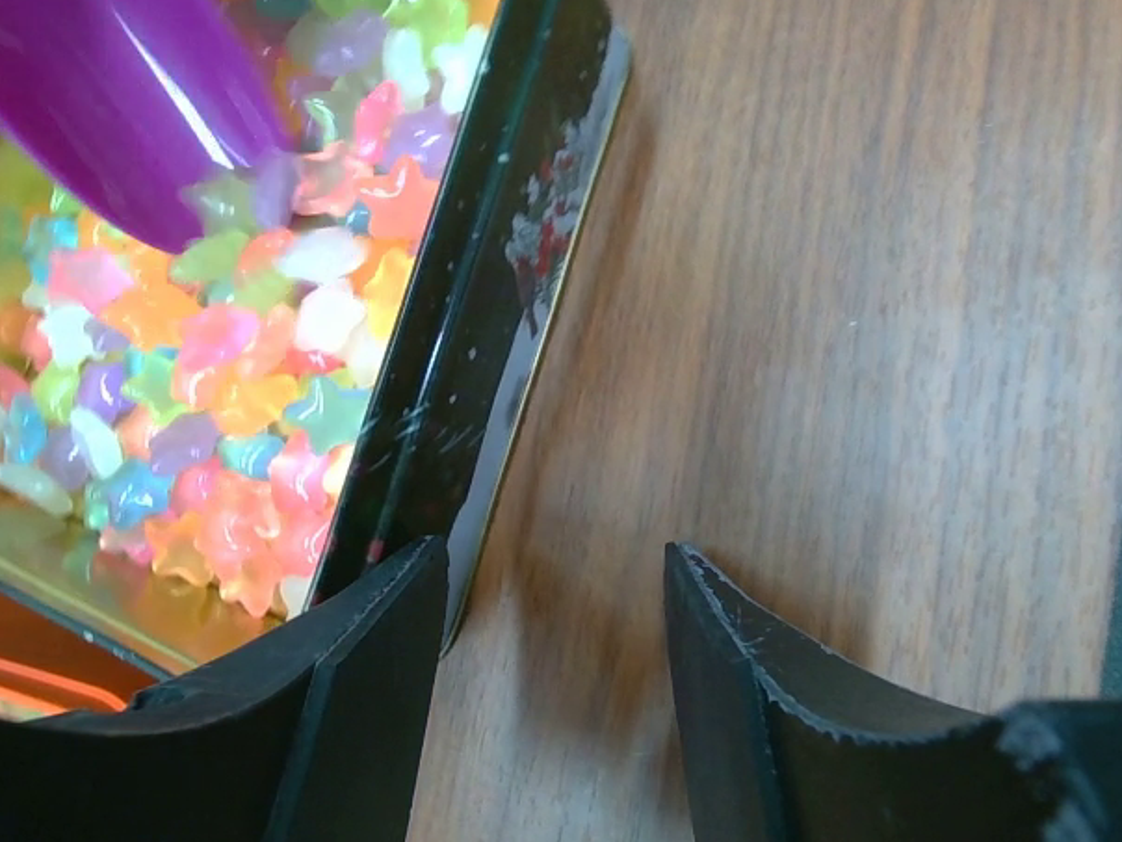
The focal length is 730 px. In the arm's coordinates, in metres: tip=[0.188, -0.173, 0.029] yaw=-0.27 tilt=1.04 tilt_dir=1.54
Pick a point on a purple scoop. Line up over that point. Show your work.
Purple scoop: pixel (127, 88)
Spot straight below the gripper: (588, 558)
Gap right in the image ≈ -0.100 m
Gap up in the image ≈ 0.111 m
Image right, in the arm's axes = (cos(yaw), sin(yaw)) = (cos(-0.27), sin(-0.27)) = (0.964, -0.267)
Image up, in the arm's axes = (-sin(yaw), cos(yaw)) = (0.267, 0.964)
Move = gap right × image right + gap up × image up = -0.100 × (0.964, -0.267) + 0.111 × (0.267, 0.964) = (-0.067, 0.134) m
Goal = tip + move = (0.188, -0.173) + (-0.067, 0.134) = (0.121, -0.039) m
Length of the move = √((-0.067)² + 0.134²) = 0.150 m
Lined up to begin with (within 0.02 m)? 0.150 ≥ 0.02, so no
